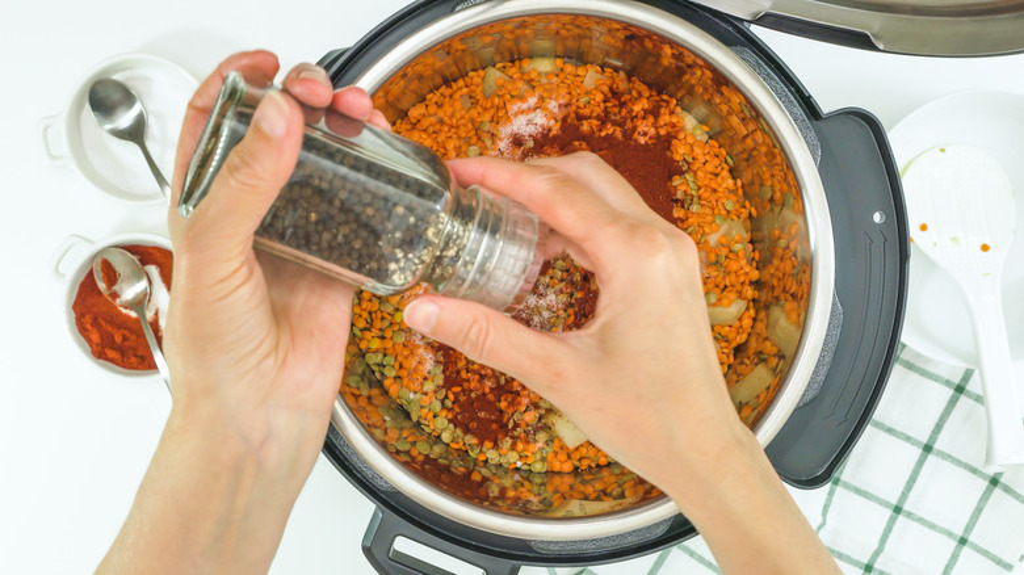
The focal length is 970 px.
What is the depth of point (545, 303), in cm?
50.5
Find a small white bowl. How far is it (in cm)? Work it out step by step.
Location: (110, 150)
Edges: (80, 172), (180, 67)
Span in pixels = √((180 − 80)² + (172 − 67)²) = 145 px
Real span ≈ 8.5 cm
Depth = focal length × real span / span in pixels = 970 × 8.5 / 145 = 56.9 cm
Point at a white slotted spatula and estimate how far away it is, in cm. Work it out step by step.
Location: (974, 261)
Edges: (948, 146), (1014, 464)
Span in pixels = √((1014 − 948)² + (464 − 146)²) = 325 px
Real span ≈ 18.0 cm
Depth = focal length × real span / span in pixels = 970 × 18.0 / 325 = 53.7 cm
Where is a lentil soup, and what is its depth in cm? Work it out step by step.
Location: (676, 183)
Edges: (424, 474), (727, 88)
Span in pixels = √((727 − 424)² + (474 − 88)²) = 491 px
Real span ≈ 25.9 cm
Depth = focal length × real span / span in pixels = 970 × 25.9 / 491 = 51.2 cm
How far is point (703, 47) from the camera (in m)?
0.463
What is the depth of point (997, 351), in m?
0.524
